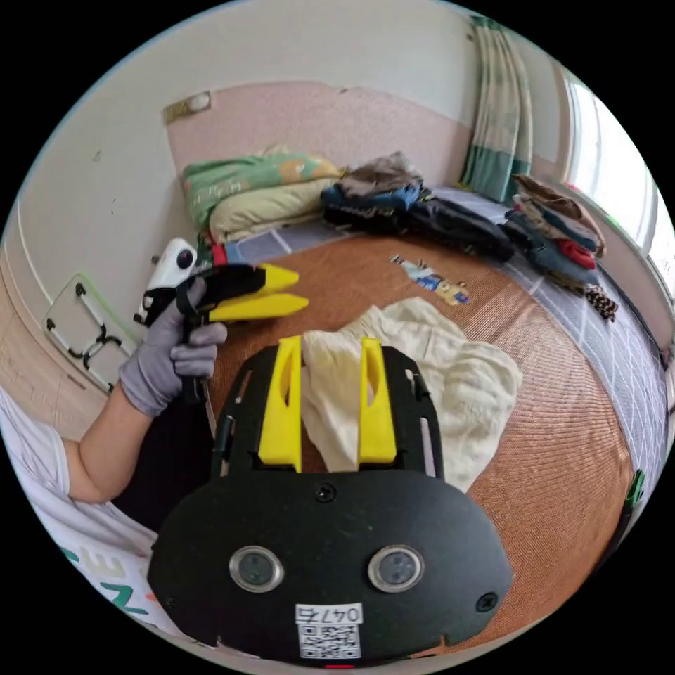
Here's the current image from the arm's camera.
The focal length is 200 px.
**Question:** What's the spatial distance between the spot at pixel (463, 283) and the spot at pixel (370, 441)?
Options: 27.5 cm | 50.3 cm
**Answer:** 50.3 cm

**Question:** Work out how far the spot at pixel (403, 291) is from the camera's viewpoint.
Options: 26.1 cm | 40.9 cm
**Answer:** 40.9 cm

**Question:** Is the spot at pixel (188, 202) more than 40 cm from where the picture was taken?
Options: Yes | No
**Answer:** Yes

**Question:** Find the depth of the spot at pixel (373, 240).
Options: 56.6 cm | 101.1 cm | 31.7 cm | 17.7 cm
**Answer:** 56.6 cm

